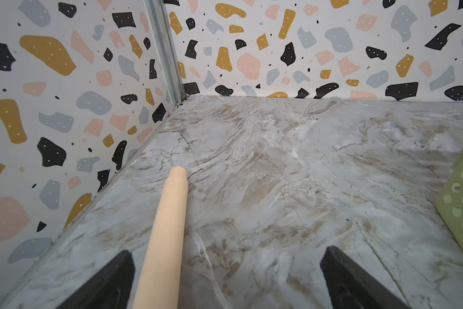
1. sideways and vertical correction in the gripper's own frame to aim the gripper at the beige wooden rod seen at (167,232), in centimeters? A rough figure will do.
left: 6 cm, down: 7 cm
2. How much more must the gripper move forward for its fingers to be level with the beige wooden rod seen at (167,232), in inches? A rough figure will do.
3 in
